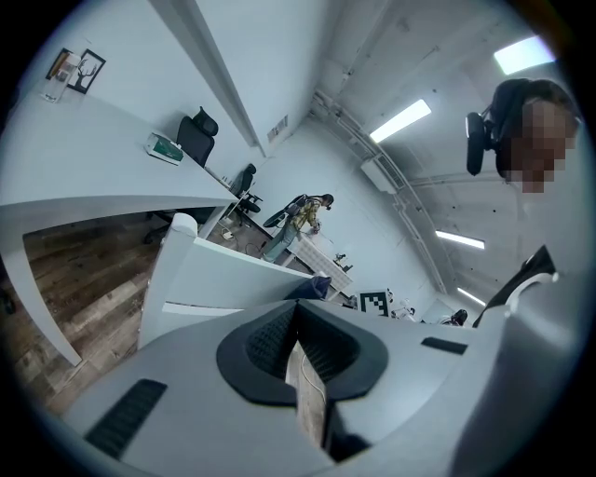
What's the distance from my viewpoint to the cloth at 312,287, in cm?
That's 26.4 centimetres.
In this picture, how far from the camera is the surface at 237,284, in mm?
That's 182 millimetres.
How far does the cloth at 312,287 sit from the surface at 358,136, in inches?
My estimate is 124.4 inches.
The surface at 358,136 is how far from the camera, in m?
That's 2.330 metres.
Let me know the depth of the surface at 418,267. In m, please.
About 3.678 metres from the camera.
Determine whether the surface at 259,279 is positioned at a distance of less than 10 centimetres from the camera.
Nope.
